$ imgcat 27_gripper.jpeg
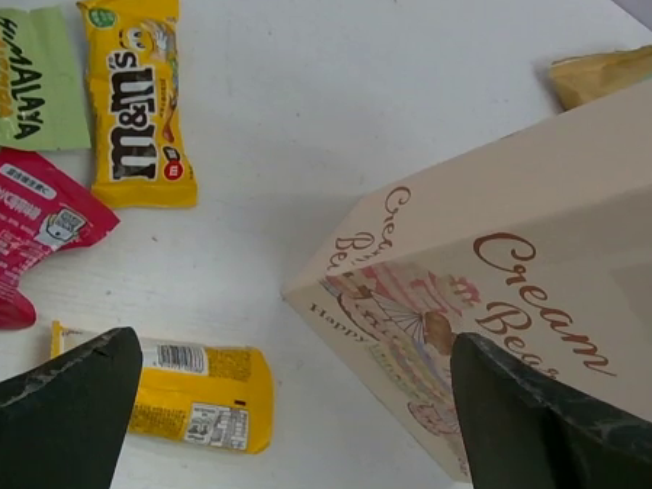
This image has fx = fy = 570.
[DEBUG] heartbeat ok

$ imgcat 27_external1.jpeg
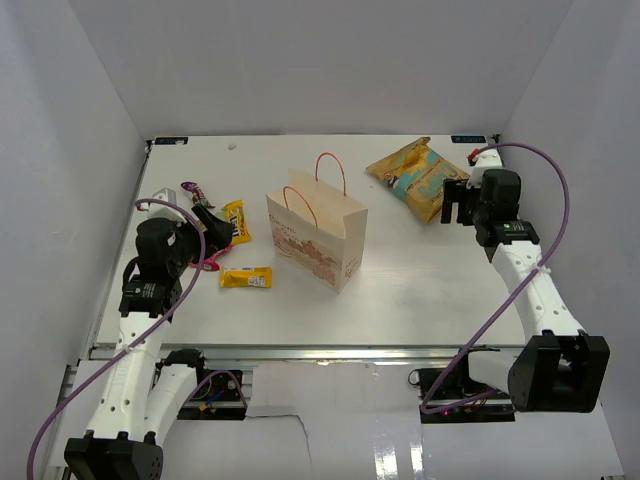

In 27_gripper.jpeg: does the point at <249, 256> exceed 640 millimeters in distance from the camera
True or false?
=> False.
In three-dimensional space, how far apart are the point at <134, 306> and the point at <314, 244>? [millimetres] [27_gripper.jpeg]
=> Approx. 135 millimeters.
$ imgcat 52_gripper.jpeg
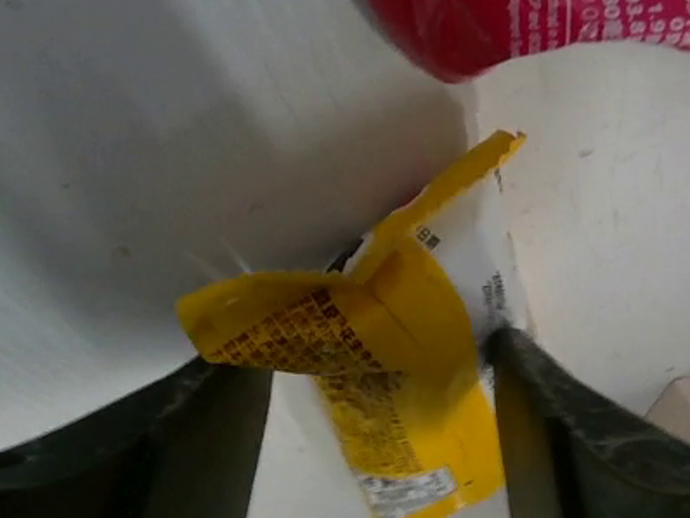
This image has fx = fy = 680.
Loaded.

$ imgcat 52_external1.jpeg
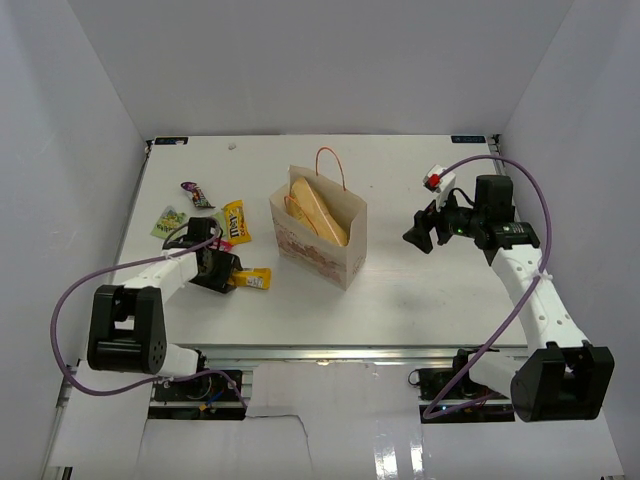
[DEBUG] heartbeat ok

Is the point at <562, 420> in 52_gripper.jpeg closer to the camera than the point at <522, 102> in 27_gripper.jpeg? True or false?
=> True.
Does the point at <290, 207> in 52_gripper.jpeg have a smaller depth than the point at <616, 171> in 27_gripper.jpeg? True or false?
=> True.
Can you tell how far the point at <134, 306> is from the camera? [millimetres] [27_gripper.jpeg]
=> Approx. 332 millimeters.
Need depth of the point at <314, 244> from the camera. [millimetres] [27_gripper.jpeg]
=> Approx. 410 millimeters.
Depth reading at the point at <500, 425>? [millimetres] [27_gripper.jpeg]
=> Approx. 109 millimeters.
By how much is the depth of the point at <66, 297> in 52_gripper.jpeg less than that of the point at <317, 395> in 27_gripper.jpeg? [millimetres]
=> 253 millimeters.
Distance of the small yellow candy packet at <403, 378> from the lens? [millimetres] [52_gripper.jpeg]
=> Approx. 131 millimeters.
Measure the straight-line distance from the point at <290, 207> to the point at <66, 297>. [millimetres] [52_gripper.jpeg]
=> Approx. 46 millimeters.
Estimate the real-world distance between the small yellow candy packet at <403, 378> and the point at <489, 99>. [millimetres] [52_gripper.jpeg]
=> Approx. 55 millimeters.
